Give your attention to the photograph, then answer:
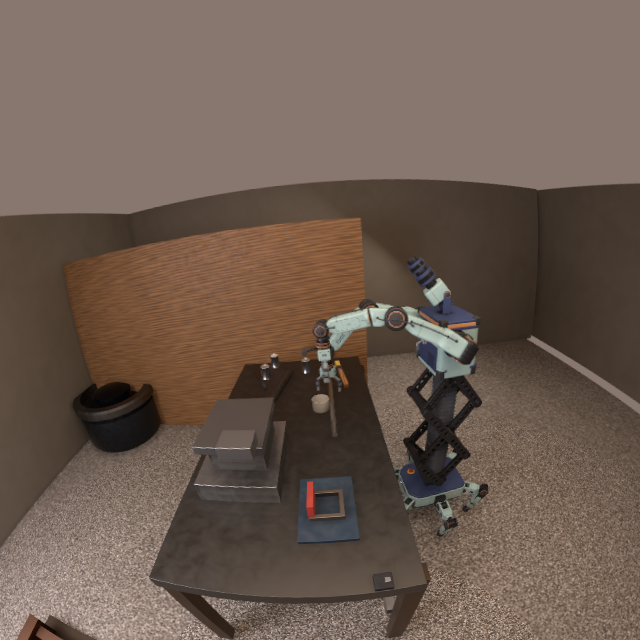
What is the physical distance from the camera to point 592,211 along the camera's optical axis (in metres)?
2.586

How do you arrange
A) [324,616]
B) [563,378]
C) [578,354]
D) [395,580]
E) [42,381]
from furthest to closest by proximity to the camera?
[578,354]
[563,378]
[42,381]
[324,616]
[395,580]

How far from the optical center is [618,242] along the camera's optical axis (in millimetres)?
2252

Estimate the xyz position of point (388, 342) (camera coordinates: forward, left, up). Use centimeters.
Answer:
(418.3, -95.7, -31.4)

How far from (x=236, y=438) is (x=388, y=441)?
74.50 inches

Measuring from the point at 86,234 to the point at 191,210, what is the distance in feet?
4.686

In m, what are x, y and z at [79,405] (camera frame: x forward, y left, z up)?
(2.261, 2.360, -0.839)

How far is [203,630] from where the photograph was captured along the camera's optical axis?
91.0 cm

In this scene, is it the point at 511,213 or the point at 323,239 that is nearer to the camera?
the point at 323,239

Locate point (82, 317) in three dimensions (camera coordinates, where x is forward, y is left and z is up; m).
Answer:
(2.511, 2.475, 0.026)

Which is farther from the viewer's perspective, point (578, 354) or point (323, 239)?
point (578, 354)

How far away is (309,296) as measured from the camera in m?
2.495

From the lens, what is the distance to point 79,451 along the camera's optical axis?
2275 mm

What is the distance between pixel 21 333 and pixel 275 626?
290.1 centimetres

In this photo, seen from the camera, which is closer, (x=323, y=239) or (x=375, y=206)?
(x=323, y=239)

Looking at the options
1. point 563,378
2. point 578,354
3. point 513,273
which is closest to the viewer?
point 563,378

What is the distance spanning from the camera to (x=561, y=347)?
3.535 metres

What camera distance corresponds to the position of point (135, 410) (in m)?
2.456

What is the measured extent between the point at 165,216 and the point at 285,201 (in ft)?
5.487

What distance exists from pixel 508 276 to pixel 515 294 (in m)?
0.326

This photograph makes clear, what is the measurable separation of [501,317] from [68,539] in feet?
18.613

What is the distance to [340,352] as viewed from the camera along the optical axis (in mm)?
2640

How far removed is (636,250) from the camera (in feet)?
6.528
